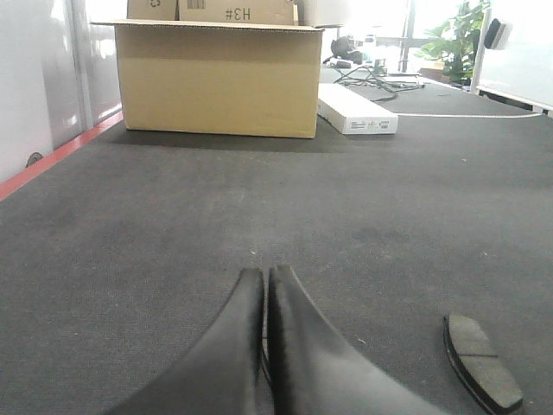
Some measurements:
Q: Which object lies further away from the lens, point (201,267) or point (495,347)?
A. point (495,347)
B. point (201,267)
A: B
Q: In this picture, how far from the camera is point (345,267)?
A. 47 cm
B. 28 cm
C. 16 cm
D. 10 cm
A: A
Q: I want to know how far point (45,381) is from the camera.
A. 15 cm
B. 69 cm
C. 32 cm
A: C
